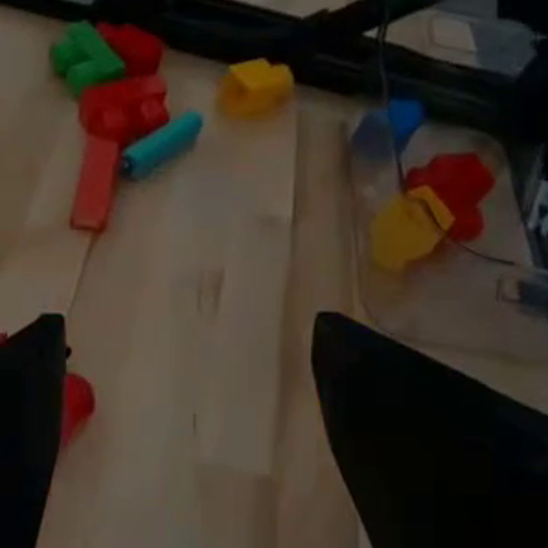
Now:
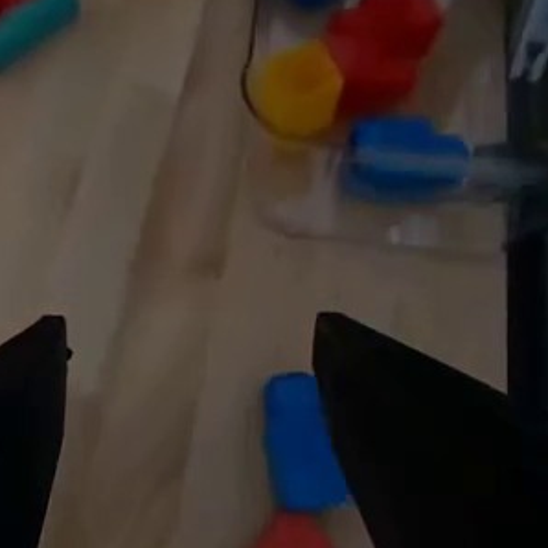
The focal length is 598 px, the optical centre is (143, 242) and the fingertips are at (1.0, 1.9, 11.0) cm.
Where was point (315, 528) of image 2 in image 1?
out of view
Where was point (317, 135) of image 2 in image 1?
[421, 260]
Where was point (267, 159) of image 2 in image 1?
[375, 278]
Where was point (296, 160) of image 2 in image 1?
[399, 281]
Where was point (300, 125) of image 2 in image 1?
[416, 252]
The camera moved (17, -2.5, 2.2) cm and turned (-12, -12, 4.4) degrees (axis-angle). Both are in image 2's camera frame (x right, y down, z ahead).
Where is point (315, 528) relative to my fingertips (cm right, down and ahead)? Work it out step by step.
Same point in image 1: out of view, so can't triangulate
Depth by eye ≈ 26.2 cm
Right of the camera ≈ 7.6 cm
Down from the camera ≈ 12.7 cm
From the fingertips = (right, down, depth) - fingertips = (7.6, 12.7, 26.2) - (1.0, 1.9, 11.0) = (6.6, 10.8, 15.2) cm
Is that point where the fingertips would close? no
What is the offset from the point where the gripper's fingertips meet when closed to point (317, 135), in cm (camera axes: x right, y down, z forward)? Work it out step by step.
Same point in image 1: (421, 260)
Lens distortion: small
With the camera's turn undone = (421, 260) rotated by (12, 12, -4.4) degrees = (597, 97)
Shift in x = 597 - 317 = 280 px
Pixels from centre = 597 - 143 = 454 px
Depth = (focal length × move right - pixels from centre × move ahead) / shift = (598 × 17 - 454 × 2.2) / 280 = (10166 - 998.8) / 280 = 9167.2 / 280 = 32.7 cm
Right of the camera = (x - centre x) × depth / focal length = (317 - 143) × 32.7 / 598 = 9.5 cm
Down from the camera = (y - centre y) × depth / focal length = (135 - 242) × 32.7 / 598 = -5.9 cm
From the fingertips = (right, down, depth) - fingertips = (9.5, -5.9, 32.7) - (1.0, 1.9, 11.0) = (8.5, -7.8, 21.7) cm
Is that point where the fingertips would close? no
